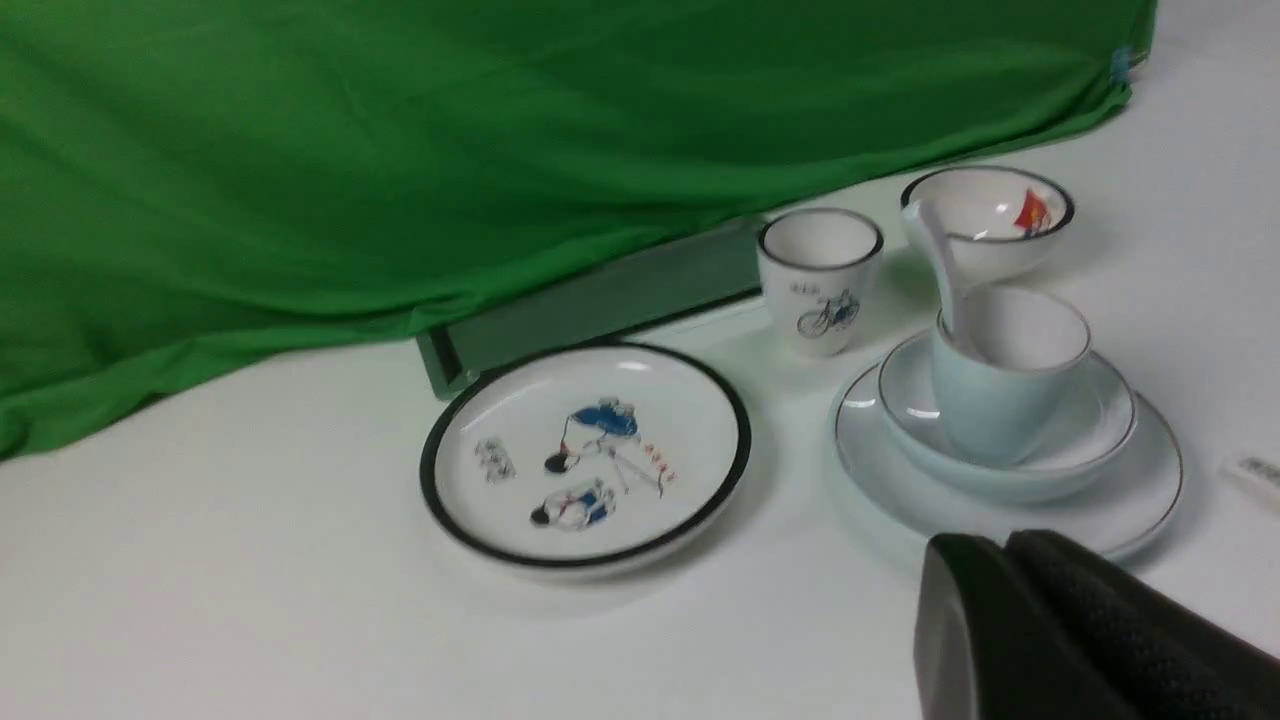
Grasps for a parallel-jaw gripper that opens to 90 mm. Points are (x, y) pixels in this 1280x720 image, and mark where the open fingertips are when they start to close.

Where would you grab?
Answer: [[747, 278], [890, 280]]

